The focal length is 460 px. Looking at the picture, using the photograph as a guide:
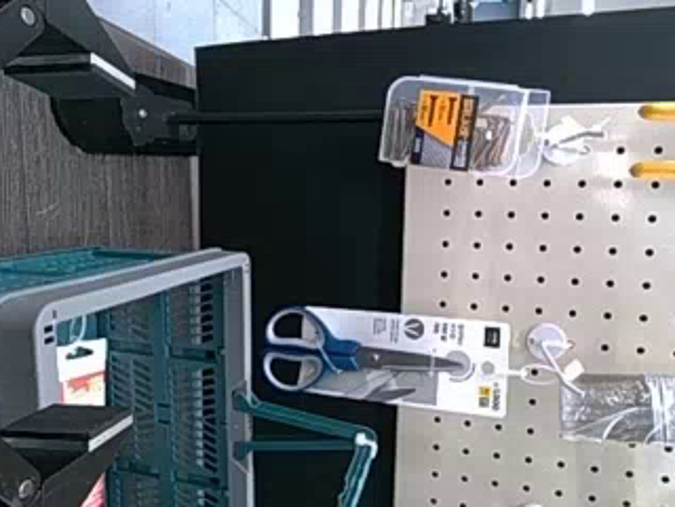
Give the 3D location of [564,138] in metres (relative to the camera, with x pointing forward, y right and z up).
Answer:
(0.391, 0.198, 0.100)

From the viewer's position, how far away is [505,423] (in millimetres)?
444

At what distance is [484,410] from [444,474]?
14.2 centimetres

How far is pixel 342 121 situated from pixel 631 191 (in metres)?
0.271

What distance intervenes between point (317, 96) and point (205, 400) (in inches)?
13.44

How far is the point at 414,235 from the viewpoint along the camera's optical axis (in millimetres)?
448

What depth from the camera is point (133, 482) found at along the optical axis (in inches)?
17.74

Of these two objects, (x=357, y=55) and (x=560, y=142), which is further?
(x=357, y=55)

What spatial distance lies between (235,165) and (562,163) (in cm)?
36.4

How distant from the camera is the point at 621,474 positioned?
16.24 inches

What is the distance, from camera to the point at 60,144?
416 millimetres

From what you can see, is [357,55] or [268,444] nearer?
[268,444]

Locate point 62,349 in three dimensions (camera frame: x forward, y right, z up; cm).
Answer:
(39.7, -23.7, -8.3)

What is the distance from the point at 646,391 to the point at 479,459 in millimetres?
183

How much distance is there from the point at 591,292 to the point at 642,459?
0.526 ft

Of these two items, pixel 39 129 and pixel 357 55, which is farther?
pixel 357 55

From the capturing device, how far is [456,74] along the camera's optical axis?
0.461 meters

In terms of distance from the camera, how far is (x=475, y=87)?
333 millimetres

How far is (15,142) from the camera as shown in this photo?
38.0 centimetres

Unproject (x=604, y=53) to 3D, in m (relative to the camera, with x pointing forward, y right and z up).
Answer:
(0.417, 0.250, 0.187)

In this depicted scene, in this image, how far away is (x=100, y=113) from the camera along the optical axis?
0.446m
